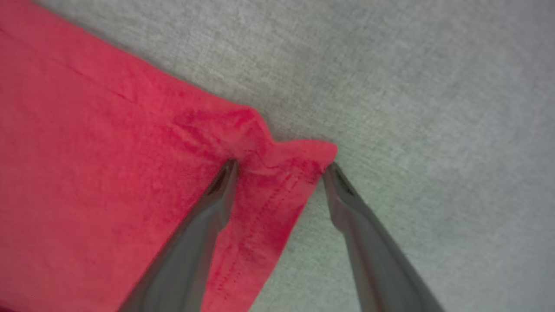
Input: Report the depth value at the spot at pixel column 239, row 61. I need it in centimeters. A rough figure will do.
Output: 9
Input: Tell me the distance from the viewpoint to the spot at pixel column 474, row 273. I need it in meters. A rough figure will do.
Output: 0.12
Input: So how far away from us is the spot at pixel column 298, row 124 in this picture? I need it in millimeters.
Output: 97
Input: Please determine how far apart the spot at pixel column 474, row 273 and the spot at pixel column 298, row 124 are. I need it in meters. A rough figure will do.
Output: 0.13
